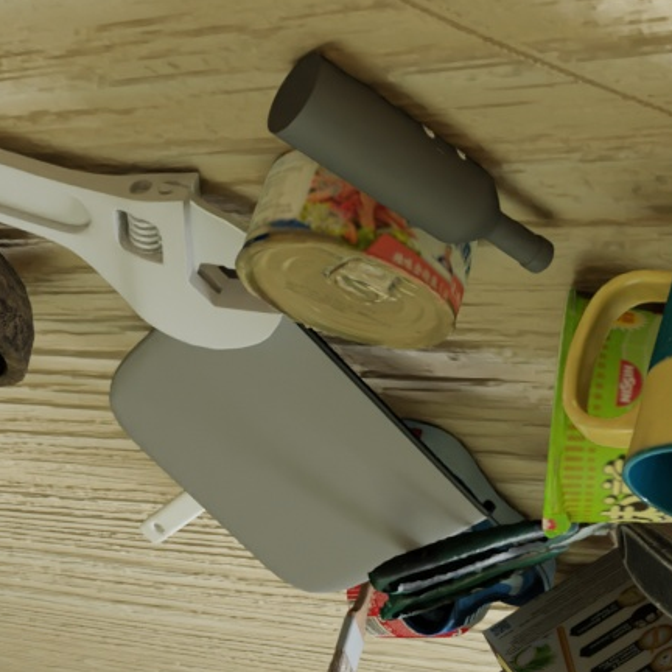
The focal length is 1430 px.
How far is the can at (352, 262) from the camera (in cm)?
54.6
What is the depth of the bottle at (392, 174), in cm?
49.4
